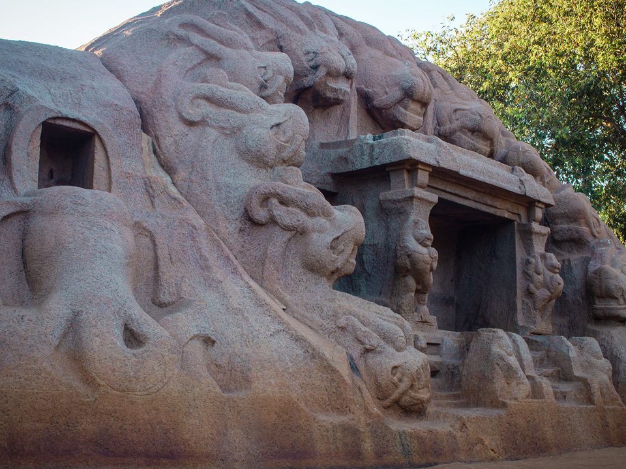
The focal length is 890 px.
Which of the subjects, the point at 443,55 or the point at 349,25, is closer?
the point at 349,25

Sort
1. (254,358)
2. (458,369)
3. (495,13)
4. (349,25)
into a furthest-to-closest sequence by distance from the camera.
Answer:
(495,13) → (349,25) → (458,369) → (254,358)

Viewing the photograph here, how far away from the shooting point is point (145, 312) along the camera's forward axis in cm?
406

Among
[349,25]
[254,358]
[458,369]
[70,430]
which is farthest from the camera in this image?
[349,25]

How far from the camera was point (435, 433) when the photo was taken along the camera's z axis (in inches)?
192

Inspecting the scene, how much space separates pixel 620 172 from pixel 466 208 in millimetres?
7235

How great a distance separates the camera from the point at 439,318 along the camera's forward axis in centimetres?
761

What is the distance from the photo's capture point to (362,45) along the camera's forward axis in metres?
7.33

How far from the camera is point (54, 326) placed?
3758 millimetres

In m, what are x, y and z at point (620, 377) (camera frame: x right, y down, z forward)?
(2.56, 1.19, 7.38)

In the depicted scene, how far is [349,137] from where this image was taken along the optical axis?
6884mm

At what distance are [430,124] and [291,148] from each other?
2.74 meters

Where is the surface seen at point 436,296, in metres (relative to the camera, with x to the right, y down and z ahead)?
(1.07, 0.54, 7.68)

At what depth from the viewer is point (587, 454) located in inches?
232

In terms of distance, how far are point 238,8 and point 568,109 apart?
8.18 meters

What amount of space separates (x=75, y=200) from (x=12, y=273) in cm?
44

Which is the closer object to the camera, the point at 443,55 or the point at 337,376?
the point at 337,376

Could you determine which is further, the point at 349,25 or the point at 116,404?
the point at 349,25

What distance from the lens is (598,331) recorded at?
773 centimetres

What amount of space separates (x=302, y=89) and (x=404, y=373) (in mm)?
2505

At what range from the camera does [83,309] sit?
3830 millimetres

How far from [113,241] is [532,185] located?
4366mm

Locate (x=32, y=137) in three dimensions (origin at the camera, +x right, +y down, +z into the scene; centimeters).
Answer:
(-139, -48, 437)
